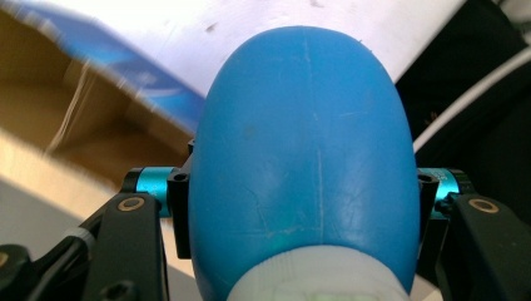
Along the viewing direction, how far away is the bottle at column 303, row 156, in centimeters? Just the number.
6.6

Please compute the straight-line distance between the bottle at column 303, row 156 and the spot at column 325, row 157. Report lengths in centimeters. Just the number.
0.5

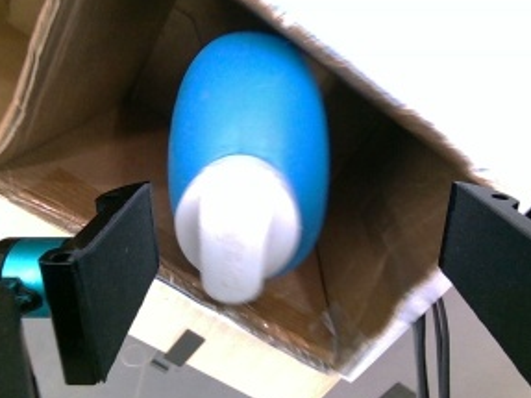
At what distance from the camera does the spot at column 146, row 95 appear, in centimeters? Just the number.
29.2

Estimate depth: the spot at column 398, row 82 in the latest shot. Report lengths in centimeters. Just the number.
27.3

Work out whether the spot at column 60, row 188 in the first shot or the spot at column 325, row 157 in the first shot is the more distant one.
spot at column 60, row 188 in the first shot

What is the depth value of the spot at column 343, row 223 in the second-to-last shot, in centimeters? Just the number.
6.3

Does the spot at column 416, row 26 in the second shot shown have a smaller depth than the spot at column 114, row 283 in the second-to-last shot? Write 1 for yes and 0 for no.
0

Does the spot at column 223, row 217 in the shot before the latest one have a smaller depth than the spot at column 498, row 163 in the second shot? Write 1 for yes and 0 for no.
1

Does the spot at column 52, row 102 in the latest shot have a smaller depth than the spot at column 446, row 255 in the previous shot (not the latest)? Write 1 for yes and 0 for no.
0

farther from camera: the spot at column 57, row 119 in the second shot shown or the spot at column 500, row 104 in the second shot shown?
spot at column 500, row 104 in the second shot shown

